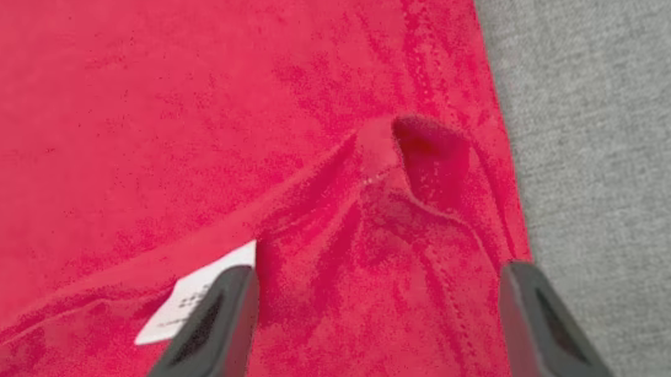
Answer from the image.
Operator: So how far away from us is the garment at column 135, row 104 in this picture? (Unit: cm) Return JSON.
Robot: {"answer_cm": 20.1}
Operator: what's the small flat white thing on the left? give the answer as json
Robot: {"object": "fabric tag or label"}
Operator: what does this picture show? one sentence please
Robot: a rumpled red piece of fabric with a white tag lies on a grey cloth surface, with two dark gripper fingers at the bottom edge.
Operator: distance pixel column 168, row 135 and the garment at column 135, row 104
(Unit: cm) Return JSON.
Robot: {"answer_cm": 1.8}
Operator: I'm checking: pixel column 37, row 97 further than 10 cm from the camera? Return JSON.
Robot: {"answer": true}
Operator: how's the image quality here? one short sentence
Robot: it's brightly lit but a bit soft, with blotchy compression in places.
